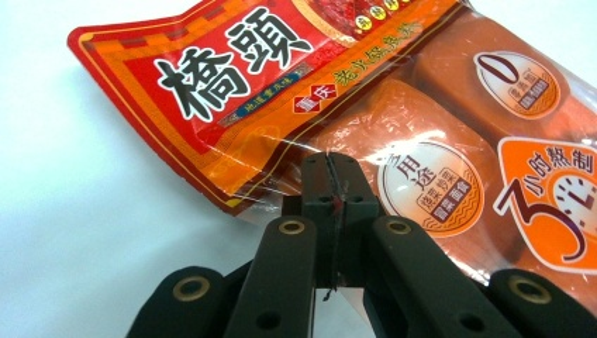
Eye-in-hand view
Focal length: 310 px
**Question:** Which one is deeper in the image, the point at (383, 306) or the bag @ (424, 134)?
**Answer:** The bag @ (424, 134).

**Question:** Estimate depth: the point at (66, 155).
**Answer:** 0.11 m.

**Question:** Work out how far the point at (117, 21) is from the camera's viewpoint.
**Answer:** 0.14 m.

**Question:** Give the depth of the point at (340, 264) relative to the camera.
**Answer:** 0.08 m.

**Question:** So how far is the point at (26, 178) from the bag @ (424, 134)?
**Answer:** 0.14 m.

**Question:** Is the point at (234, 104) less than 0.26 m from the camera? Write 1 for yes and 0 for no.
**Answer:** 1

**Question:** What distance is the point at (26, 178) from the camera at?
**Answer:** 0.11 m.

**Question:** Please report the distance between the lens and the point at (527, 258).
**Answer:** 0.10 m.

